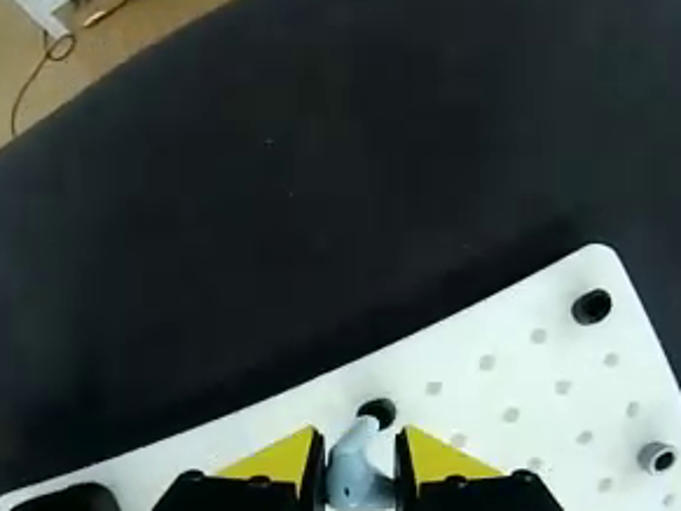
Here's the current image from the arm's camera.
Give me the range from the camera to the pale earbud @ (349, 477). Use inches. 3.7 in
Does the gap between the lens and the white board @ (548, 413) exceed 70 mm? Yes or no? yes
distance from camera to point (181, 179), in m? 0.202 m
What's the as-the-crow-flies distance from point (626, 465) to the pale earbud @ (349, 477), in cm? 10.6 cm
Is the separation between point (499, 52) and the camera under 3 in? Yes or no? no
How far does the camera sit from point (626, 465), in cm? 13.7 cm
